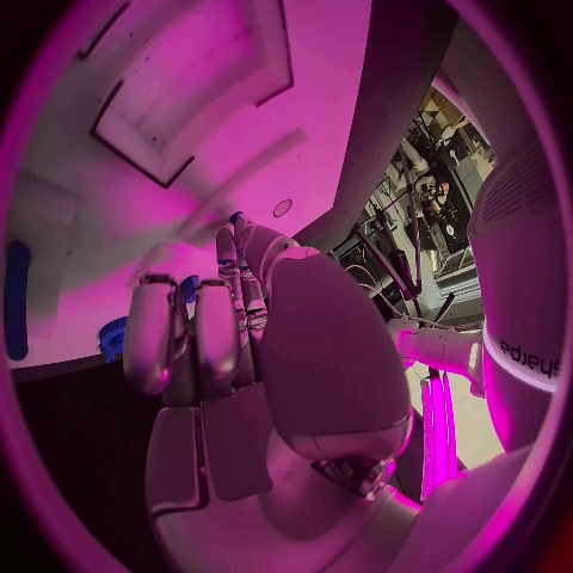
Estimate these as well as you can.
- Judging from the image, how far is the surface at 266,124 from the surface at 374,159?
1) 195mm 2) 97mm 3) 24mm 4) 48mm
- 1
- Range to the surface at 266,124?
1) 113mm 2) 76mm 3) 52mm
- 2
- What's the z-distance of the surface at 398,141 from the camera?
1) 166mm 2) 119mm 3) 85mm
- 1
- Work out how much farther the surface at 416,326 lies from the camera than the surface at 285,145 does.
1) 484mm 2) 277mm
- 2
